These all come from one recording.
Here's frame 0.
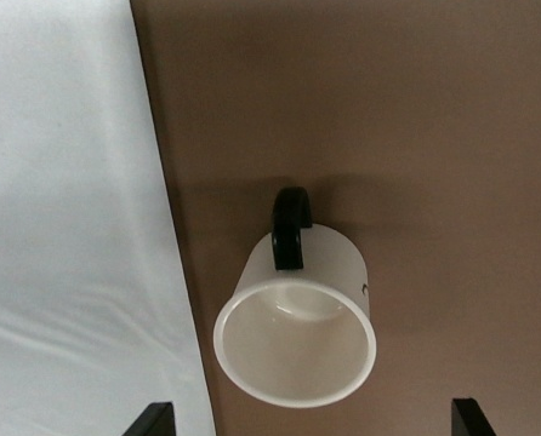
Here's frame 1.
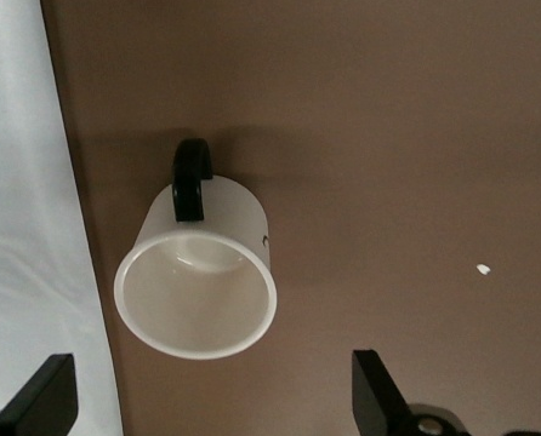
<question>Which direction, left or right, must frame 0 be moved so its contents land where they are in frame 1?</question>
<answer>Left.</answer>
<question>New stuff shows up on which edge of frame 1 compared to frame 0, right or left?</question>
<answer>Right.</answer>
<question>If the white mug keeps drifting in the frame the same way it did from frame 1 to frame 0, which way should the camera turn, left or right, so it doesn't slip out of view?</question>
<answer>Right.</answer>
